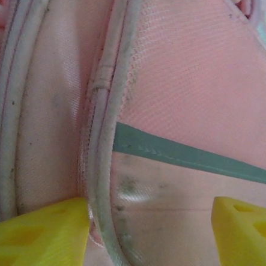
Does the end effector need a leftward or rightward shift to align with the backpack at [206, 98]?
right
What's the remaining forward stroke to the backpack at [206, 98]? Round it.
5cm
In the wrist cam view, is the backpack at [206, 98] up or down from where the gripper points, and by how much? Round it.
up 3cm
